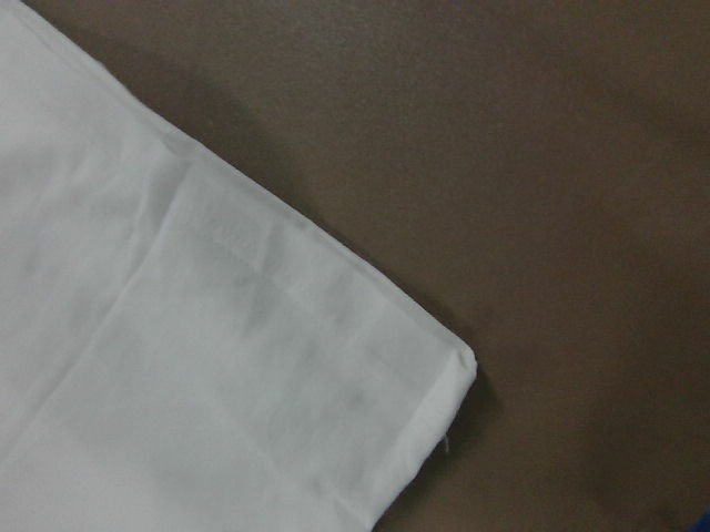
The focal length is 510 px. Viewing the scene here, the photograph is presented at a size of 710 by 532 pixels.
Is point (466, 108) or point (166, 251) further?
point (166, 251)

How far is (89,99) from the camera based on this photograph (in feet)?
0.659

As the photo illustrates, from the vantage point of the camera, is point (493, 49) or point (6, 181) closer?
point (493, 49)

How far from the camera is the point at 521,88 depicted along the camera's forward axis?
16.0 centimetres

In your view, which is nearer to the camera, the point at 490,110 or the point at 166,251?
the point at 490,110

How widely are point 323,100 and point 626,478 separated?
151 mm

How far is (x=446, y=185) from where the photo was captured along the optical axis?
16.5 cm

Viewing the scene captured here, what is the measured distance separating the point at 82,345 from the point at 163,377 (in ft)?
0.130

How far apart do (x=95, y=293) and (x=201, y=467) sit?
79mm

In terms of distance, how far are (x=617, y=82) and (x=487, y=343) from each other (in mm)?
87

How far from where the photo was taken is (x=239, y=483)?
0.588ft

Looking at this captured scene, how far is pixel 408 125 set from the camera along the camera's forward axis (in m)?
0.170

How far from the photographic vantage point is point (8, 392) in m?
0.213

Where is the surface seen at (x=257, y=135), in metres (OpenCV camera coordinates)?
(-0.036, -0.047, 0.186)

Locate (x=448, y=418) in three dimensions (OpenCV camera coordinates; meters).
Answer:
(0.028, 0.047, 0.157)

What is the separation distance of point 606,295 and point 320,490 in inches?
4.28

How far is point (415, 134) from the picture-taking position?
0.169 m

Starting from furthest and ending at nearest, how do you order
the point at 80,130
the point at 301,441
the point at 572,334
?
1. the point at 80,130
2. the point at 301,441
3. the point at 572,334

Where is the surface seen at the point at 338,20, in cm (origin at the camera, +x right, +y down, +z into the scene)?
(-0.6, -8.5, 17.9)

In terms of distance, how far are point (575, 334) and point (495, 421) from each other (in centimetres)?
3.6

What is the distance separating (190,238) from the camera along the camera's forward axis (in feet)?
0.615

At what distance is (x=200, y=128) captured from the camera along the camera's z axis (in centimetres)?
19.3

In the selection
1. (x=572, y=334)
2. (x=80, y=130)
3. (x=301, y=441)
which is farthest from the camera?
(x=80, y=130)
